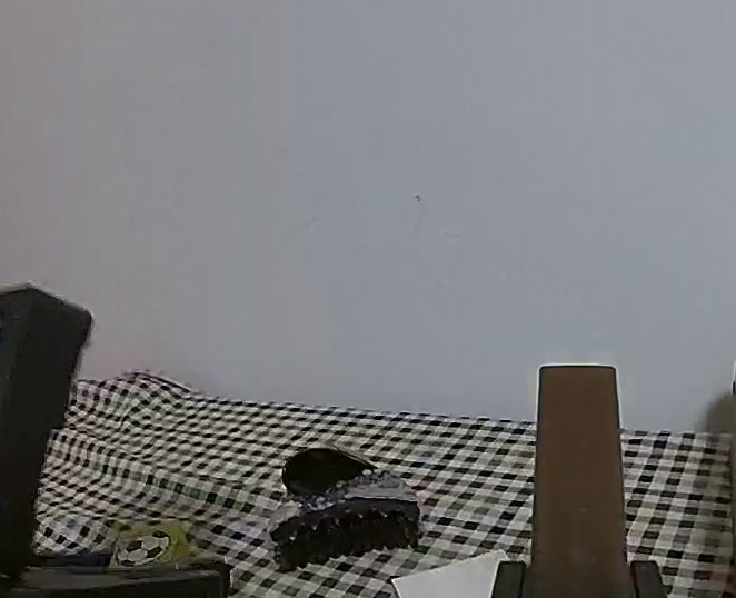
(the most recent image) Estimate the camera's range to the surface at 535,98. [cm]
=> 36.0 centimetres
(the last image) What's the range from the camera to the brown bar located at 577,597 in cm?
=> 8.4 centimetres
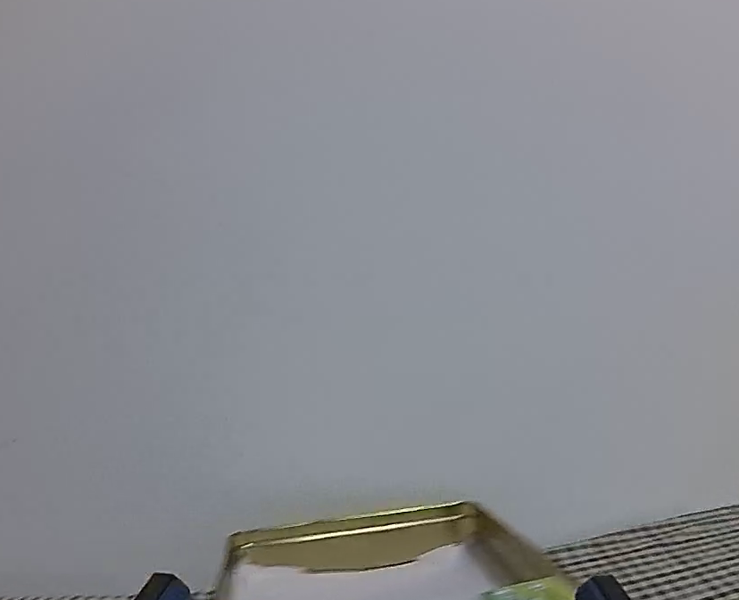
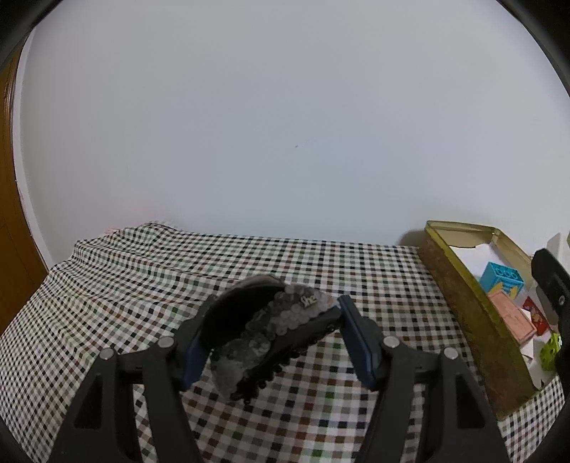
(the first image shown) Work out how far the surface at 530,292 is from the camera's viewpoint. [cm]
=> 38.6 centimetres
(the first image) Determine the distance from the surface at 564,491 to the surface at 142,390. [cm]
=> 46.8 centimetres
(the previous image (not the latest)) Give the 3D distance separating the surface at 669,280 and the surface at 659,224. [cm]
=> 5.2 centimetres
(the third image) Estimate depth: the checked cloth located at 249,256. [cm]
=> 29.3 centimetres
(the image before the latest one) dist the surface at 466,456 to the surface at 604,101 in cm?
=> 33.8 centimetres
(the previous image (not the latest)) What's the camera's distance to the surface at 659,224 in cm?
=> 44.5 centimetres
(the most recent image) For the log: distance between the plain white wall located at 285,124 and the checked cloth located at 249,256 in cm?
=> 19.0 centimetres
